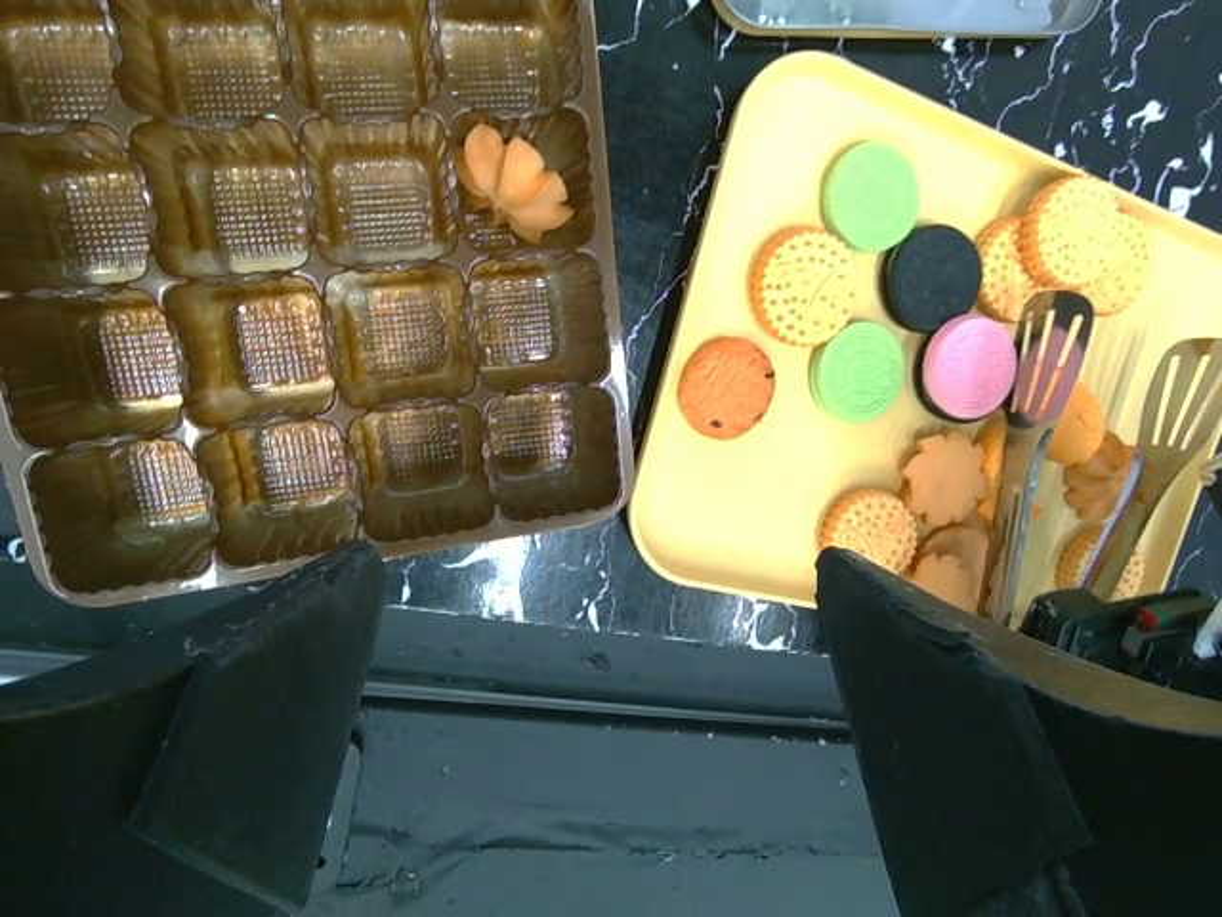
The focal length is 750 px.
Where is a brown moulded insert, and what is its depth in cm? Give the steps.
Location: (125, 520)
Opposite edges: (41, 526), (207, 503)
Size in the image = sqrt((207 - 41)^2 + (526 - 503)^2) = 168 px
Physical size: about 5.6 cm
Distance = focal length * physical size / size in the image = 750 * 5.6 / 168 = 25.0 cm
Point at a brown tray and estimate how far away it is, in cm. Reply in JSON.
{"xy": [277, 352], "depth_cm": 26.0}
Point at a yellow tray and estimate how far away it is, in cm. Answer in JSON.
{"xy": [722, 514], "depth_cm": 32.6}
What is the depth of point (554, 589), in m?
0.31
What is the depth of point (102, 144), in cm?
22.9
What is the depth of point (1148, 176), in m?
0.36
